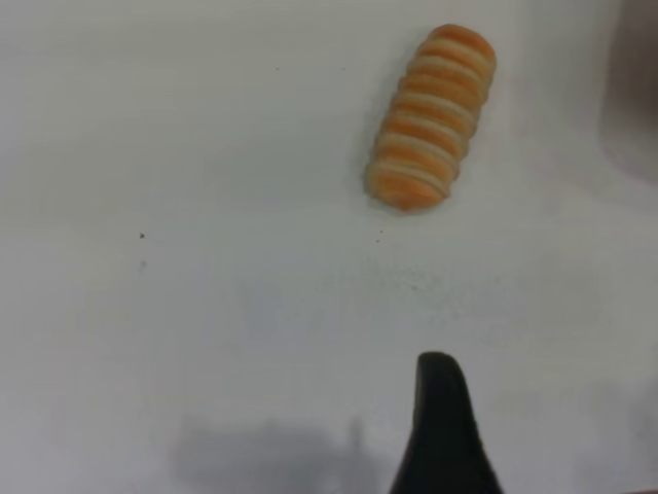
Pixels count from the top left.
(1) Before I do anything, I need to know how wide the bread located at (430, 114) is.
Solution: 6.6 centimeters
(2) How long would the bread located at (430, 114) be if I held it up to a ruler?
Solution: 14.8 centimeters
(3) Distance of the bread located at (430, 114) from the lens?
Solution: 44.7 centimeters
